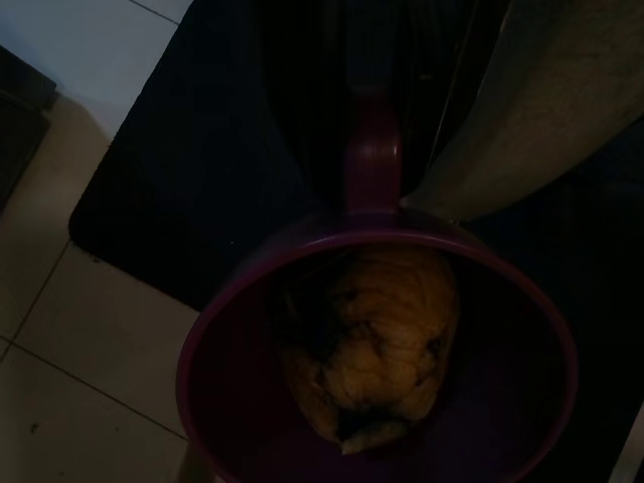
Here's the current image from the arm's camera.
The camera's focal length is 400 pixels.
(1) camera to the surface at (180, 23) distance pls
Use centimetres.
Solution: 57.7 centimetres
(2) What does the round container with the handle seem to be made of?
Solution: Smooth, shiny plastic
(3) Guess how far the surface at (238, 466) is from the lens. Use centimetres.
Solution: 11.6 centimetres
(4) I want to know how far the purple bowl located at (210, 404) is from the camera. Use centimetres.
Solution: 11.8 centimetres
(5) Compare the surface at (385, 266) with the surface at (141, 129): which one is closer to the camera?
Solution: the surface at (385, 266)
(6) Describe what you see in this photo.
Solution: A dim view looks down into a purple-red container with a handle, which holds a wrinkled, yellowish-brown object with dark patches. The container is over a dark mat with rounded corners, and pale floor tiles show on the left. Parts of the gripper come in from the top.
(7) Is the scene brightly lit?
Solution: No, the scene is quite dark.
